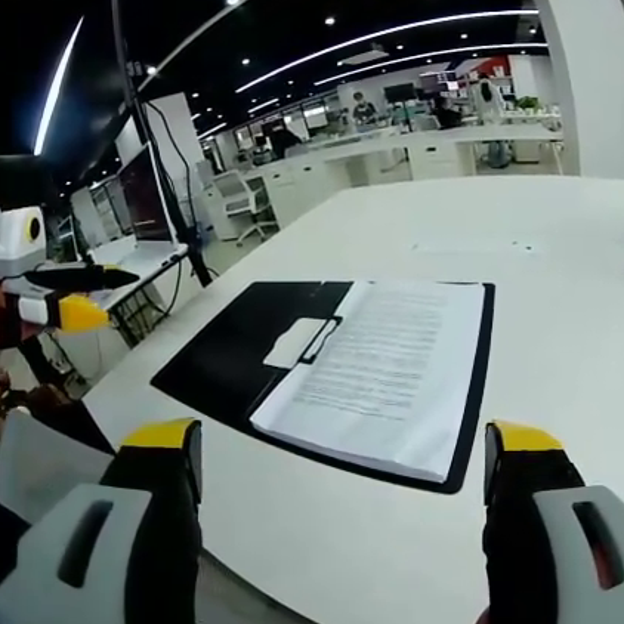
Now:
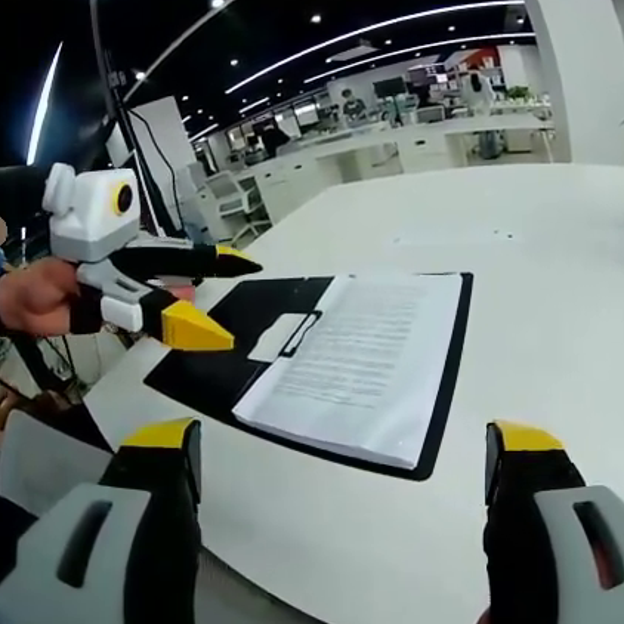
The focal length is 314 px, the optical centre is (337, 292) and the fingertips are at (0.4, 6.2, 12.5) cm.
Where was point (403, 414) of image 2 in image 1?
[432, 427]
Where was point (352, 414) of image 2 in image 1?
[380, 426]
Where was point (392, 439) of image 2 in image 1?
[422, 453]
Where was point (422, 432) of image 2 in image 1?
[451, 445]
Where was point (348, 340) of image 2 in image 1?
[371, 349]
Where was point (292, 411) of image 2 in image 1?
[315, 421]
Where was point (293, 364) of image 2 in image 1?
[314, 371]
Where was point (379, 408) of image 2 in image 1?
[408, 421]
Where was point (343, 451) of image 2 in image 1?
[370, 464]
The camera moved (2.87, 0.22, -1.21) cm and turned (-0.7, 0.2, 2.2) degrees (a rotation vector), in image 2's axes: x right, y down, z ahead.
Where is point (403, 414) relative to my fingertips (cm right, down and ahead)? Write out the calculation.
In image 1: (432, 427)
Lens distortion: too large to triangulate
Estimated depth ≈ 27.0 cm
Right of the camera ≈ 6.1 cm
Down from the camera ≈ 11.3 cm
Offset = (right, down, depth) - fingertips = (6.1, 11.3, 27.0) - (0.4, 6.2, 12.5) = (5.7, 5.1, 14.5) cm
Between the fingers? no
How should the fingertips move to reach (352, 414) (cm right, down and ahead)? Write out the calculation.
In image 1: (380, 426)
Lens distortion: small
Without the rotation = (380, 426) rotated by (0.7, -0.2, -2.2) degrees = (384, 420)
Disparity in x = 384 - 352 = 32 px
Pixels from centre = 384 - 337 = 47 px
Depth = (focal length × move right - pixels from centre × move ahead) / disparity = (314 × 2.87 - 47 × (-1.21)) / 32 = (901.18 - (-56.87)) / 32 = 958.05 / 32 = 29.9 cm
Right of the camera ≈ 1.5 cm
Down from the camera ≈ 12.3 cm
Offset = (right, down, depth) - fingertips = (1.5, 12.3, 29.9) - (0.4, 6.2, 12.5) = (1.1, 6.1, 17.4) cm
Between the fingers? no
